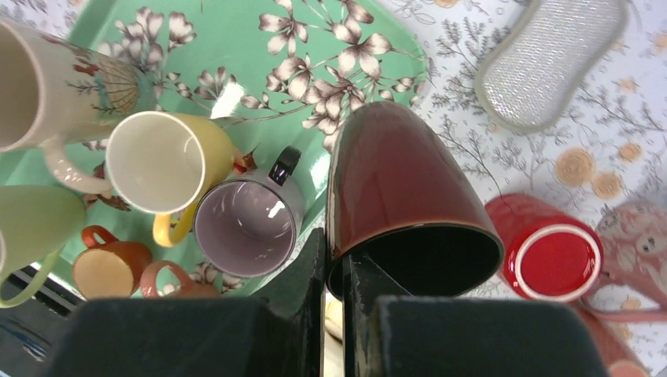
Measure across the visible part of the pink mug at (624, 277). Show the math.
True size ≈ 12.0 cm
Opposite edges: (624, 203), (624, 321)
Size in pixels = 321 − 203 = 118 px
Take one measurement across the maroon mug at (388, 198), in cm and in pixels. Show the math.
True size ≈ 5.6 cm
Opposite edges: (327, 199), (478, 197)
Size in pixels = √((478 − 327)² + (199 − 197)²) = 151 px
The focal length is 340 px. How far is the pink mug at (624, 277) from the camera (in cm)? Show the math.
Depth = focal length × true size ÷ size in pixels = 340 × 12.0 ÷ 118 = 34.6 cm
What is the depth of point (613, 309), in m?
0.378
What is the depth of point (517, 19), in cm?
32.5
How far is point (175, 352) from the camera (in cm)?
3.1
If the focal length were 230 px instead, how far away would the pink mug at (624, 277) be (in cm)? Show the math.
Depth = focal length × true size ÷ size in pixels = 230 × 12.0 ÷ 118 = 23.4 cm
